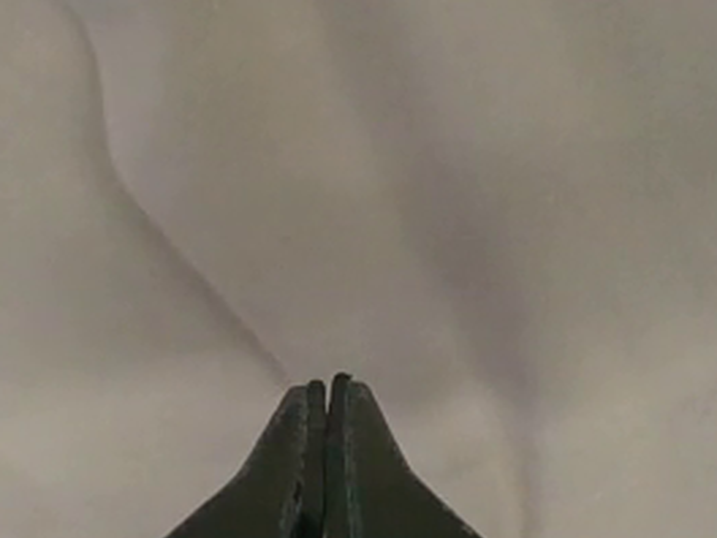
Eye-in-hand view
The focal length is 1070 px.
Operator: What is the depth value of point [365, 55] (metres)?
Robot: 0.143 meters
Operator: At what distance from the camera does point [104, 400] appear (metres)?
Robot: 0.187 meters
Operator: depth from camera for point [664, 99]
Answer in metres.
Robot: 0.140 meters
Operator: Of point [196, 376] and point [278, 93], which has the smaller depth?
Robot: Point [278, 93]
Operator: Tell me how far into the scene point [148, 126] sits, measured from the camera. Answer in metres.
Robot: 0.153 meters
Operator: Depth estimate for point [335, 44], please. Answer in metres.
Robot: 0.143 meters
